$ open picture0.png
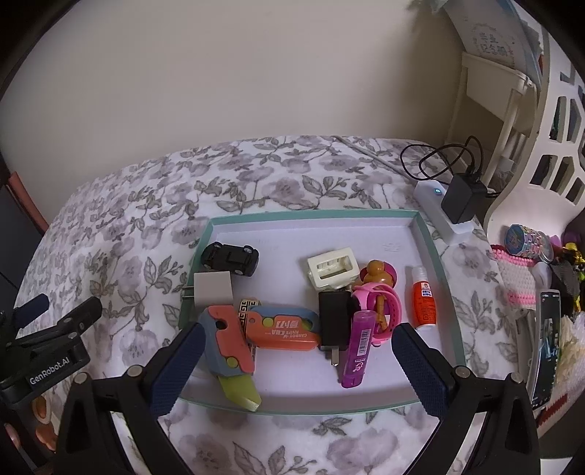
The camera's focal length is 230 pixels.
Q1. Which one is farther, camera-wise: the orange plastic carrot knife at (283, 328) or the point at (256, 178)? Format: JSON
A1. {"estimate": "point at (256, 178)"}

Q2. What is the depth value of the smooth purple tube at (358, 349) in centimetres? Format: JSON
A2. {"estimate_cm": 17.1}

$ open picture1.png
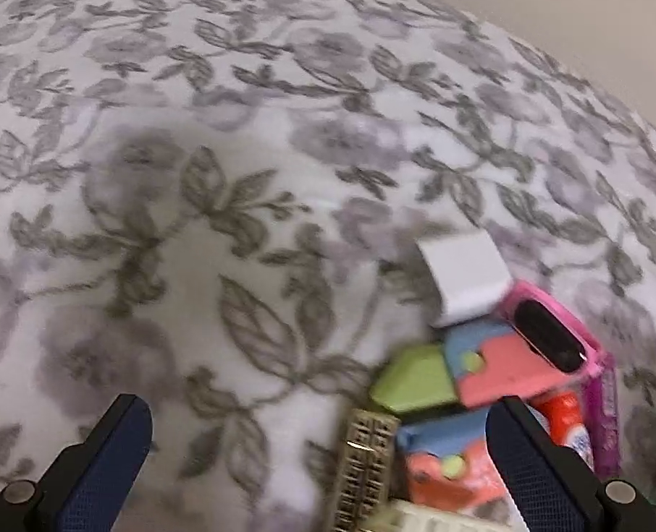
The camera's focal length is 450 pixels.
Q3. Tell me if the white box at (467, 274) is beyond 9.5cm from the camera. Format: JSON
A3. {"estimate": true}

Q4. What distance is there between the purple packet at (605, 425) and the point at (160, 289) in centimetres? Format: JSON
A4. {"estimate_cm": 24.2}

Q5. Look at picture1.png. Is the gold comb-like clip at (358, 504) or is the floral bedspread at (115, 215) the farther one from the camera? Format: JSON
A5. {"estimate": "floral bedspread"}

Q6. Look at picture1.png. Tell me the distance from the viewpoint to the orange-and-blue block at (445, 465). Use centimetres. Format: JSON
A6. {"estimate_cm": 16.3}

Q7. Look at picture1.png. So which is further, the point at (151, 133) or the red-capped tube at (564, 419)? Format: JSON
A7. {"estimate": "point at (151, 133)"}

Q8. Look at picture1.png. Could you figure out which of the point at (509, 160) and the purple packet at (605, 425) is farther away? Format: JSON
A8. {"estimate": "point at (509, 160)"}

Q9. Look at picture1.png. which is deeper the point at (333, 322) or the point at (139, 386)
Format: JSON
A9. {"estimate": "point at (333, 322)"}

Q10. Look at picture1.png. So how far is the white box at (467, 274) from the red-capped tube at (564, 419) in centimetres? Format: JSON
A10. {"estimate_cm": 8.7}

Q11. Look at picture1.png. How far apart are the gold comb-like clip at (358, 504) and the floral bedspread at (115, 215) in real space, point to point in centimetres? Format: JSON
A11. {"estimate_cm": 19.2}

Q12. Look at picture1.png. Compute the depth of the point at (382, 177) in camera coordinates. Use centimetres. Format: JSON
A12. {"estimate_cm": 26.7}

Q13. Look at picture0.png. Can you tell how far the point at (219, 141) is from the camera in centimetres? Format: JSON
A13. {"estimate_cm": 51.8}

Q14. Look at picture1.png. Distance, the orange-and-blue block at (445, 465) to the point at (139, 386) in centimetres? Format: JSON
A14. {"estimate_cm": 13.7}

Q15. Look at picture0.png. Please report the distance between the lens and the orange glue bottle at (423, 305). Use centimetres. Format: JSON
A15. {"estimate_cm": 20.9}

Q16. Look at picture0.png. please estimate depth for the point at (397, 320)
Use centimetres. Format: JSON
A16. {"estimate_cm": 19.5}

